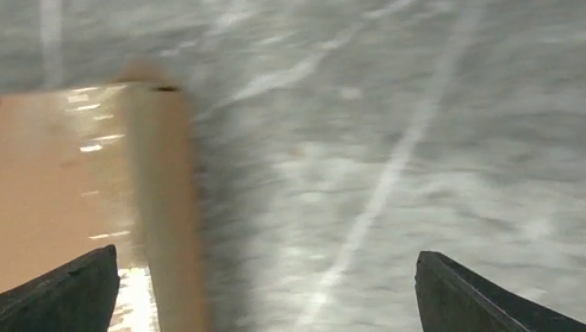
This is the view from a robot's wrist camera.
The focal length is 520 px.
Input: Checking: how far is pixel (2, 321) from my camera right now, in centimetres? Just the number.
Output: 8.9
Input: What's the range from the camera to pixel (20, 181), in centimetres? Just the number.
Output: 21.7
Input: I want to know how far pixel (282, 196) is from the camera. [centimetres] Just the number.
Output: 25.7
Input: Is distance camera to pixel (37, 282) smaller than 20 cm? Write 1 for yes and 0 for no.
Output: 1
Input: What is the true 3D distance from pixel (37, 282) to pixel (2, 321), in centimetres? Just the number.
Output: 2.3
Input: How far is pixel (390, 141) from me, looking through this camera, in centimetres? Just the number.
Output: 24.1
